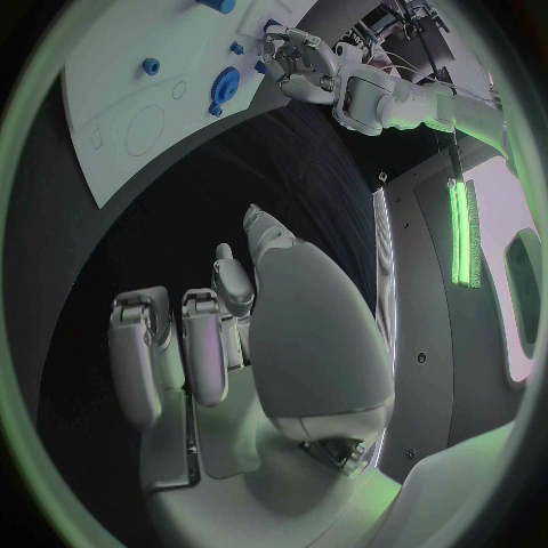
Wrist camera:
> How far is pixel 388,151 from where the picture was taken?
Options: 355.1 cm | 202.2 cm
202.2 cm
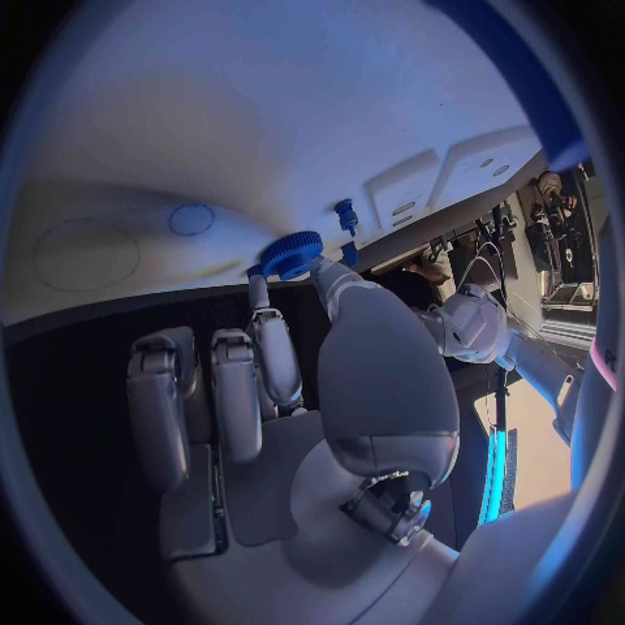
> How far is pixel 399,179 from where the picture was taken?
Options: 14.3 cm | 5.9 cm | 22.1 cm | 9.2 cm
9.2 cm
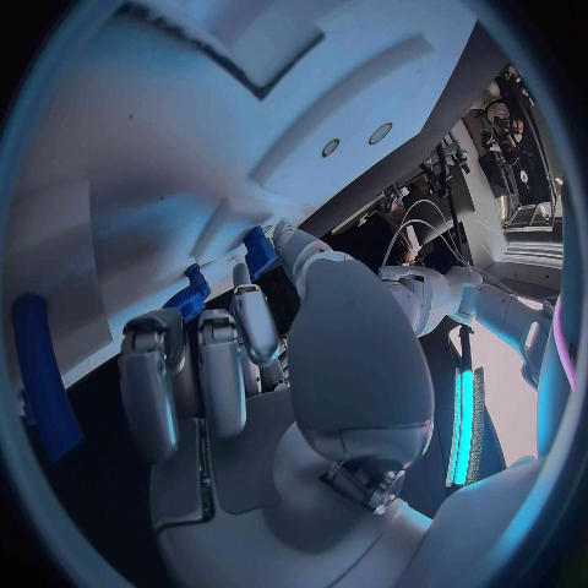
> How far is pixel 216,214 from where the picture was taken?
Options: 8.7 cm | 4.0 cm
8.7 cm
